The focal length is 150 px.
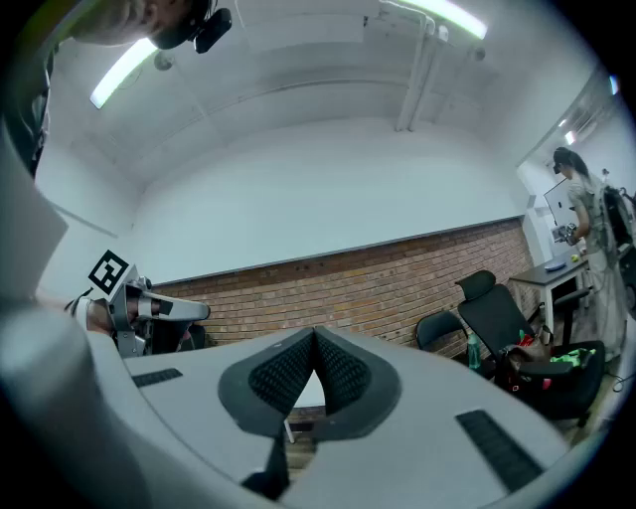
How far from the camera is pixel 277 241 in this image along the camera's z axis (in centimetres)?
110.6

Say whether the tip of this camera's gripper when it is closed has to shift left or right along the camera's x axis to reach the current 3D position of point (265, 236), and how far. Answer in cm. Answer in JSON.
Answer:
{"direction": "left", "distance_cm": 39.9}

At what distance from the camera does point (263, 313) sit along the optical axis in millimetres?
1128

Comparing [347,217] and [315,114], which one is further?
[315,114]

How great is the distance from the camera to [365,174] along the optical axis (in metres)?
1.273

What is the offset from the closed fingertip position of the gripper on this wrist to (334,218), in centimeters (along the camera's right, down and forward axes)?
(13.1, -32.8, 104.3)

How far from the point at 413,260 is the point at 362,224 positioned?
58.7cm

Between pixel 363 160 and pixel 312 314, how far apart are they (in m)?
1.502

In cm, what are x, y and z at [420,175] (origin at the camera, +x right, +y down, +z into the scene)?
(106.1, -80.8, 127.7)

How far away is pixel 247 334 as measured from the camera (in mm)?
1081

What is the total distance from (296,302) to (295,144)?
5.119 ft

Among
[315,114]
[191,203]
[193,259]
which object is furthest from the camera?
[315,114]

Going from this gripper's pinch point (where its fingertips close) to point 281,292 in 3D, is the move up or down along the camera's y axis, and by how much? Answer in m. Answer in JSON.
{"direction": "down", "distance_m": 0.266}

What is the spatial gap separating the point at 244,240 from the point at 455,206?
79.18 inches

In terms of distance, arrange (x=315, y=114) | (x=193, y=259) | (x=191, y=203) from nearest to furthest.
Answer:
(x=193, y=259)
(x=191, y=203)
(x=315, y=114)

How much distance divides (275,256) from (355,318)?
76.8 cm

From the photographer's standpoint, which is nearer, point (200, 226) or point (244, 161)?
point (200, 226)

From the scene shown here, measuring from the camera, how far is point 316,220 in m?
1.145

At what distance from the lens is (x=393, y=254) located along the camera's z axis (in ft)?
4.009

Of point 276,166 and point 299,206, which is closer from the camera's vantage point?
point 299,206

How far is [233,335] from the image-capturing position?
1.079m

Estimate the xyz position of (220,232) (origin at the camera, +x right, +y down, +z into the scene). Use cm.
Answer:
(-83.3, -18.0, 113.3)

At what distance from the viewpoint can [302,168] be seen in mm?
1285

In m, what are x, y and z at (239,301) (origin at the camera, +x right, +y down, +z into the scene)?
(-0.667, 0.412, 1.159)

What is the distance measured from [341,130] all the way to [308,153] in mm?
585

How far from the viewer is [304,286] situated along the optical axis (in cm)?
117.9

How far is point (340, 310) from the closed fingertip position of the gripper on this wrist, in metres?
1.098
